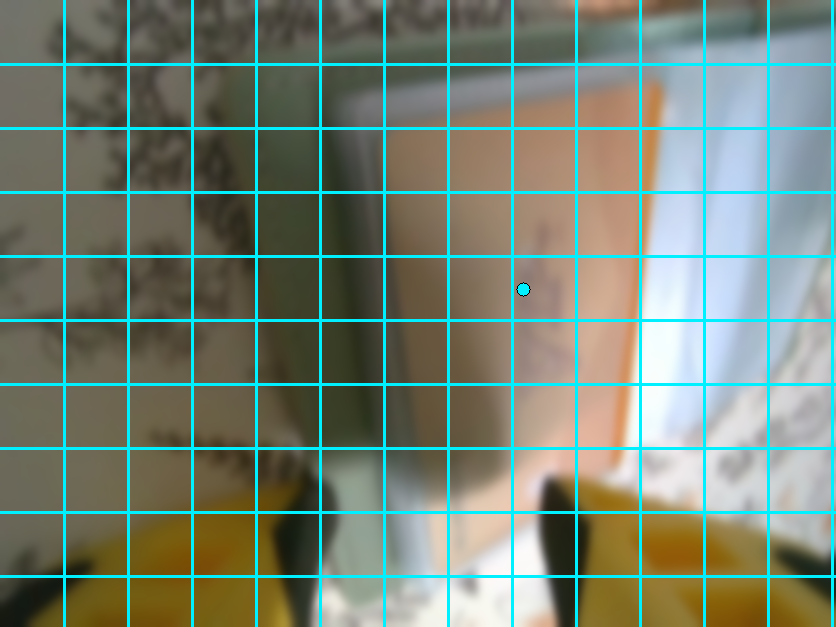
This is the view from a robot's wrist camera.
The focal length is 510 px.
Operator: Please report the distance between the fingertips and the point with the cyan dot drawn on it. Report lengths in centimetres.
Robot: 4.2
